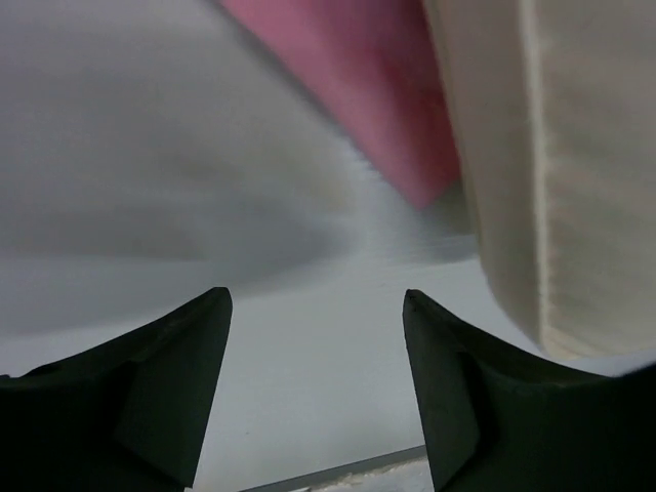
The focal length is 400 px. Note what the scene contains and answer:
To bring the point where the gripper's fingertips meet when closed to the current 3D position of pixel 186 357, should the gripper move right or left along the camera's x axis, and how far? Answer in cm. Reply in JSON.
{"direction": "left", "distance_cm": 3.3}

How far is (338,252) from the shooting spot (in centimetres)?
17.5

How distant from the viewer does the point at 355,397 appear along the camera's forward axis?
255 mm

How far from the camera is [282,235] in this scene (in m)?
0.16

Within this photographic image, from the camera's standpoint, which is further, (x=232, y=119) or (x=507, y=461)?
(x=232, y=119)

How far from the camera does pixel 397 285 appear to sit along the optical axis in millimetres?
199

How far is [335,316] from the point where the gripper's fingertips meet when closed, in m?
0.05

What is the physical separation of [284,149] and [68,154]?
0.07 metres

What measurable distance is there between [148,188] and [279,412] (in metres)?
0.16

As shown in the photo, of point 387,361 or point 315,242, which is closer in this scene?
point 315,242

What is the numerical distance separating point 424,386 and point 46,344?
15.5cm

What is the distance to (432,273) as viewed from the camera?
0.20 meters

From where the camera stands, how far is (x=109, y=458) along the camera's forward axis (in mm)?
71

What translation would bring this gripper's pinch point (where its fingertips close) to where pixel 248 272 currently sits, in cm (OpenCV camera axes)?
(-2.9, -0.8, 2.0)

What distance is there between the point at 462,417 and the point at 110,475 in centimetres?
7.0

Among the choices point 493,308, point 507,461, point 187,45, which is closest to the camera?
point 507,461

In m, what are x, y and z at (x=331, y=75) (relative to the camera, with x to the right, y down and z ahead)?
(0.000, -0.055, 0.125)

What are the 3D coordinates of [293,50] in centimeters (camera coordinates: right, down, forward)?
(-1.1, -6.0, 11.8)

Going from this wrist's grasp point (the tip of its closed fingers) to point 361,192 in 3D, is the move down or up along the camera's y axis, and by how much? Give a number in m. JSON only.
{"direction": "up", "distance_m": 0.040}

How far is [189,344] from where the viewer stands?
0.356 ft

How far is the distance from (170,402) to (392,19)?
123 millimetres

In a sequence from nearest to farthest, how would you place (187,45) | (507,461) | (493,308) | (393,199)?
1. (507,461)
2. (187,45)
3. (393,199)
4. (493,308)

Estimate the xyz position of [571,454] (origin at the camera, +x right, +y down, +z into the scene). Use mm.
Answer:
(31, 27, 52)

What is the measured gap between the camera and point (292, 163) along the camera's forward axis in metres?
0.14

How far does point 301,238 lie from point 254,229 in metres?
0.02

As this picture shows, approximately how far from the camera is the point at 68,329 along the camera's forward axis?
0.16m

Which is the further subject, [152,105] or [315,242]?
[315,242]
